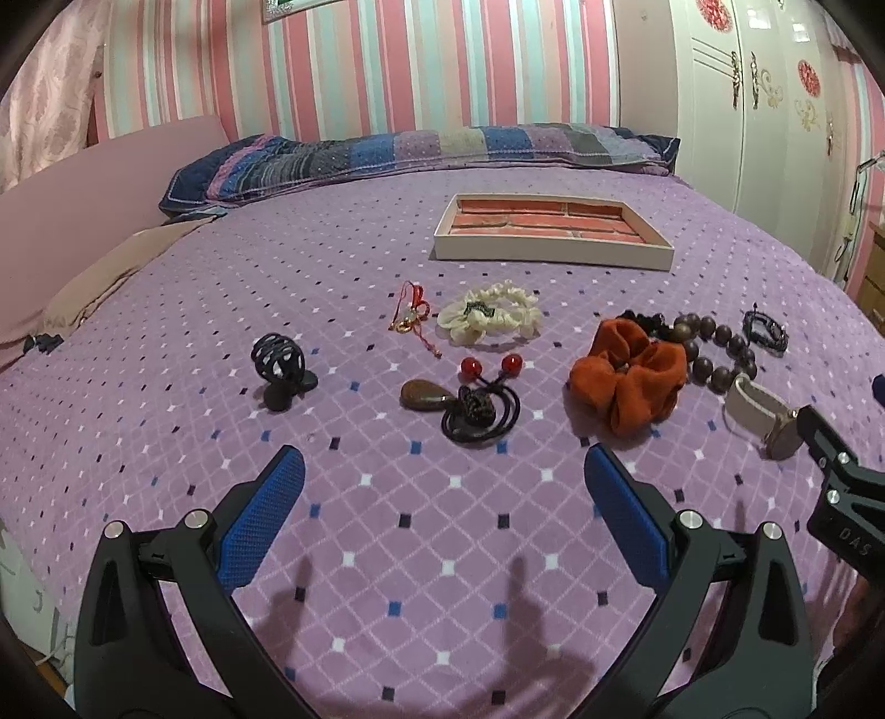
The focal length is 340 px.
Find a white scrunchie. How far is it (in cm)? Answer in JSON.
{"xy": [474, 321], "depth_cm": 27.3}
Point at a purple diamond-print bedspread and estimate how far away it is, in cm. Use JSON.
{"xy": [431, 577], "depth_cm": 14.6}
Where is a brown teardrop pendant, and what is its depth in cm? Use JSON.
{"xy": [422, 395], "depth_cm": 23.5}
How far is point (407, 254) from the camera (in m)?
0.465
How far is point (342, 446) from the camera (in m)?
0.210
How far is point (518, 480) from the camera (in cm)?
18.3
